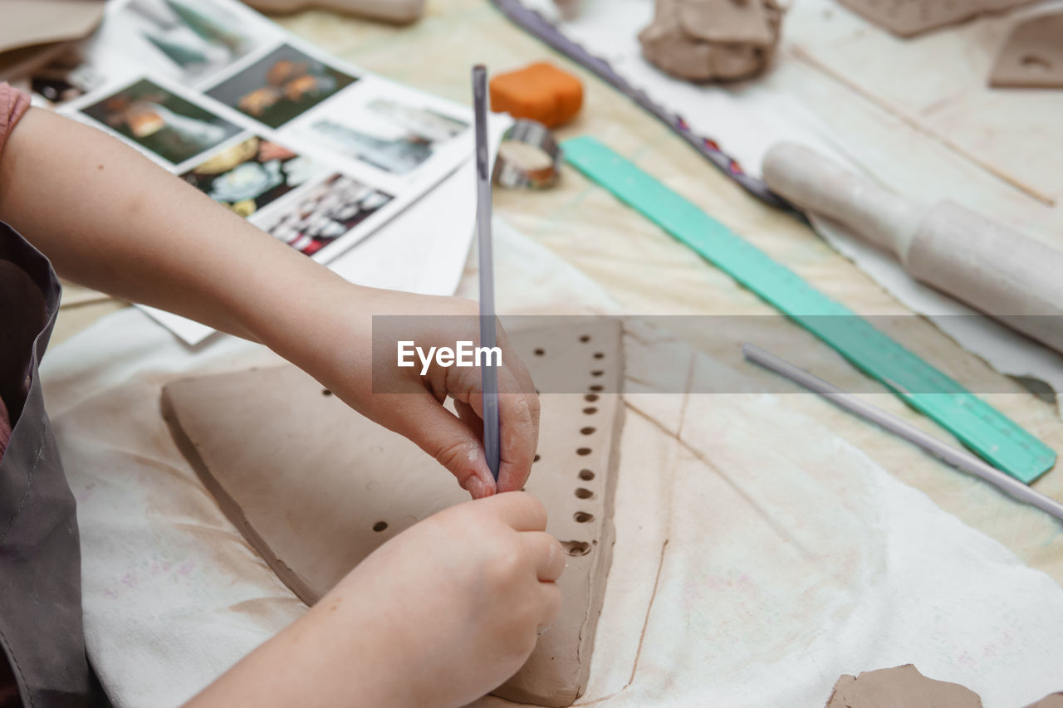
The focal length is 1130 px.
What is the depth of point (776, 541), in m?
0.467
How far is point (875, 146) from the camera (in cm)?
67.1
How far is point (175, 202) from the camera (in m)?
0.471
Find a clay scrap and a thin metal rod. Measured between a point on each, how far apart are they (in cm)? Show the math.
Clay scrap: at (899, 691), depth ≈ 41.4 cm
Thin metal rod: at (485, 275), depth ≈ 41.2 cm
Difference across the image ≈ 21.4 cm
Depth difference = 41.4 − 41.2 = 0.2 cm
Distance = √(difference across the image² + depth difference²) = √(21.4² + 0.2²) = 21.4 cm
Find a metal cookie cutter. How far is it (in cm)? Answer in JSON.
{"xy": [528, 158], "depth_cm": 64.8}
